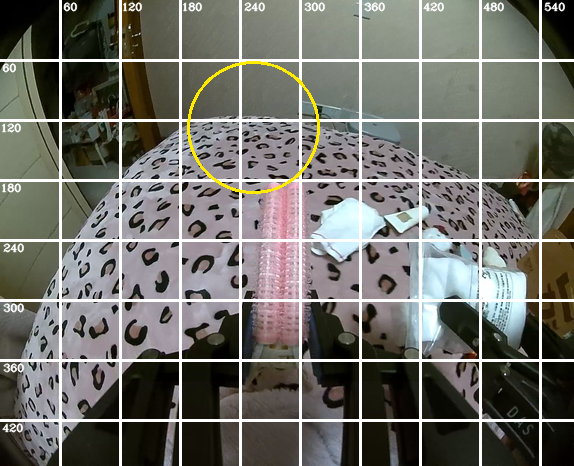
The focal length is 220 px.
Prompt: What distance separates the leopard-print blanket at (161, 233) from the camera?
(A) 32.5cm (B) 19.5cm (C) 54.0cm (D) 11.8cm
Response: (A) 32.5cm

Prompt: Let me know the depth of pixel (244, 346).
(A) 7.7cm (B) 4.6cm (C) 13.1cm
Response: (A) 7.7cm

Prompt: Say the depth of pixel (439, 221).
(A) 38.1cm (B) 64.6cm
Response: (A) 38.1cm

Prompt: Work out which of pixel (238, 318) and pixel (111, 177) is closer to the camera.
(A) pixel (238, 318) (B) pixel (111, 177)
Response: (A) pixel (238, 318)

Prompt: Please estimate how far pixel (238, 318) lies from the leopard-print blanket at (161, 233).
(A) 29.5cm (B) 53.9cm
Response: (A) 29.5cm

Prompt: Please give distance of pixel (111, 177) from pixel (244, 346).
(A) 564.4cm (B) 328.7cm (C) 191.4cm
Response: (C) 191.4cm

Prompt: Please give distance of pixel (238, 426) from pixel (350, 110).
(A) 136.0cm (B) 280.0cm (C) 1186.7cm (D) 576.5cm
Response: (A) 136.0cm

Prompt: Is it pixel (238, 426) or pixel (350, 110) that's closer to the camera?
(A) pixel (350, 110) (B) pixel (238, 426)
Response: (B) pixel (238, 426)

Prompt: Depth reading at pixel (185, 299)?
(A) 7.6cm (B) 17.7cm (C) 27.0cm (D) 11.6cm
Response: (C) 27.0cm

